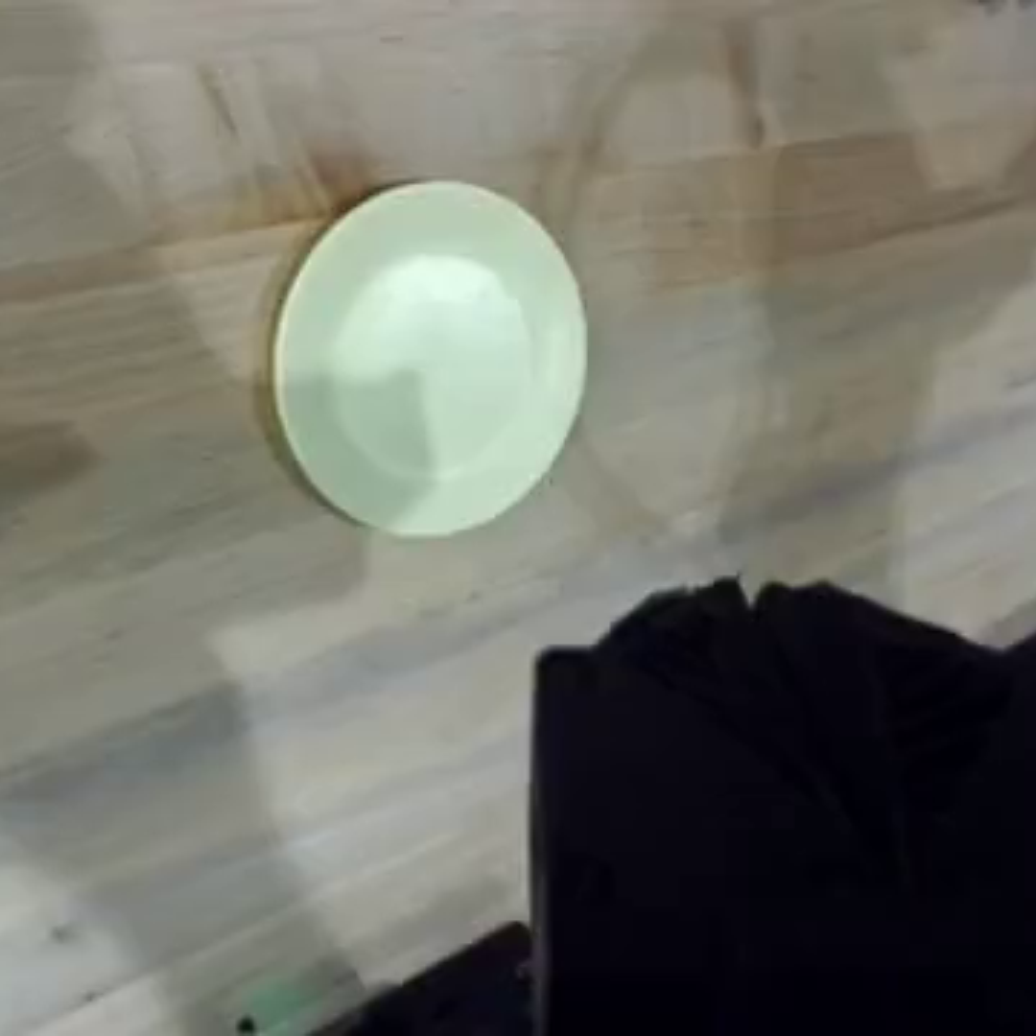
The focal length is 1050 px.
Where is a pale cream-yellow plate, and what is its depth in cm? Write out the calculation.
Pixel: (433, 358)
Edge pixels: (395, 536), (454, 181)
Span in the image = sqrt((454 - 395)^2 + (536 - 181)^2) = 360 px
Actual span: about 11.7 cm
Depth = focal length * actual span / span in the image = 1050 * 11.7 / 360 = 34.1 cm
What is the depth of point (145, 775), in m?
0.33
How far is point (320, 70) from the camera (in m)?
0.30
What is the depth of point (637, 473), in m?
0.41
